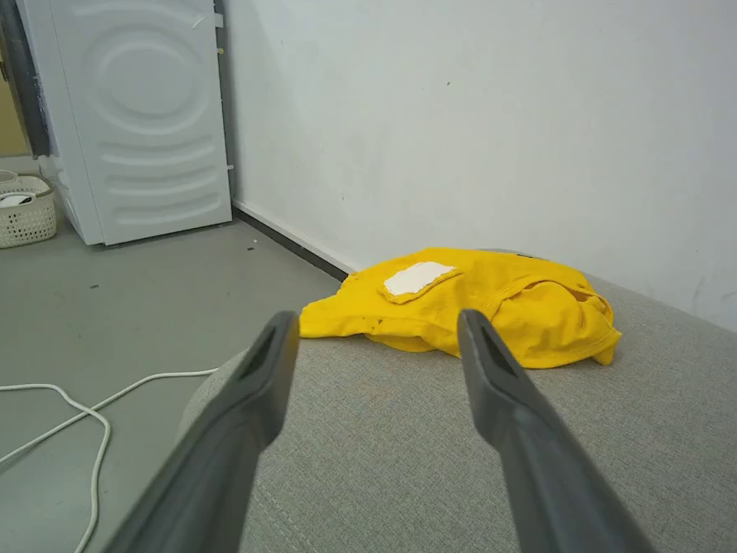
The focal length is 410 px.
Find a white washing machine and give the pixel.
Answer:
(138, 109)

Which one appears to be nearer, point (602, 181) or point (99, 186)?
point (602, 181)

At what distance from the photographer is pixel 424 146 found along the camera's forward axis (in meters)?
0.85

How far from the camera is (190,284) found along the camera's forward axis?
47.36 inches

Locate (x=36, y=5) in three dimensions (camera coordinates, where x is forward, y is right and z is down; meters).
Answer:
(0.949, -0.786, -0.640)

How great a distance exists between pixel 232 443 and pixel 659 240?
0.69m

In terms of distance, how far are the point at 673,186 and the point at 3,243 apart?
5.659 ft

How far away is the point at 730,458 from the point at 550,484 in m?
0.31

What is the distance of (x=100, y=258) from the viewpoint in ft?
4.37

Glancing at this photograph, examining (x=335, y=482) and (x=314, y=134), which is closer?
(x=335, y=482)

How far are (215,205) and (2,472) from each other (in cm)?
97.9

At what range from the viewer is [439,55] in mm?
758

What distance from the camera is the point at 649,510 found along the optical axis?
0.768 feet

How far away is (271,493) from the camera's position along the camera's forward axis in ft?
0.87

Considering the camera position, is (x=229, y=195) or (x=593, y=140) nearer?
(x=593, y=140)

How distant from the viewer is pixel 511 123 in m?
0.70

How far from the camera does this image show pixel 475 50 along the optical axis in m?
0.70

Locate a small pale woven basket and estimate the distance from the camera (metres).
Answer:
(10, 211), 1.257 metres

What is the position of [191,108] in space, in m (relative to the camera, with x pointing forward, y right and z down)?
(1.274, -0.546, -0.520)
